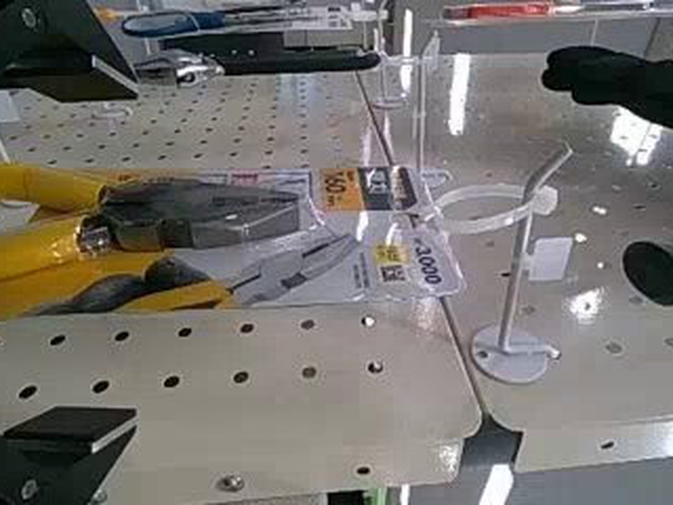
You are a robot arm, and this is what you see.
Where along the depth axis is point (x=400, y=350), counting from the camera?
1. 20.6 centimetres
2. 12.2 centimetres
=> 1
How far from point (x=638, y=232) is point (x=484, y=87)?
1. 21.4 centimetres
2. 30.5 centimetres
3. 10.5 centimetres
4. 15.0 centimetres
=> 2
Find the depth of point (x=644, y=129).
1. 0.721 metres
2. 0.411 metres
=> 2
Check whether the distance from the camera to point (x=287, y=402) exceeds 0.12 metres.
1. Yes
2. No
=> 1
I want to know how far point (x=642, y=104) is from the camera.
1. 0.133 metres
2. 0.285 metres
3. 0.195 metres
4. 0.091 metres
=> 2
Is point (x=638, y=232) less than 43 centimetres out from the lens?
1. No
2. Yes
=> 2
